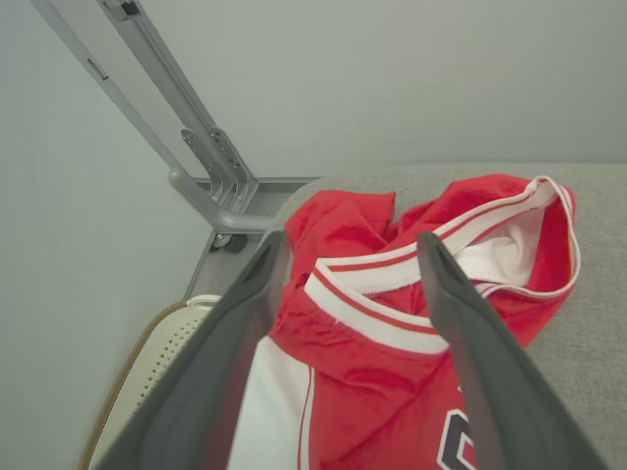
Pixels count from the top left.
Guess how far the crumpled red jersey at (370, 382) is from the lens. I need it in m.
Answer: 0.150 m
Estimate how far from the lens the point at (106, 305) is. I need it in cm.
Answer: 47.8 cm
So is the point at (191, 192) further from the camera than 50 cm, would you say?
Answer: Yep
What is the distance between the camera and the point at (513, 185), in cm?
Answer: 17.0 cm
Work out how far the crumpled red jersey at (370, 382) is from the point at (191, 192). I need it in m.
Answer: 0.558 m
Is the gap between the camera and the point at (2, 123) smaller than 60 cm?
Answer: Yep
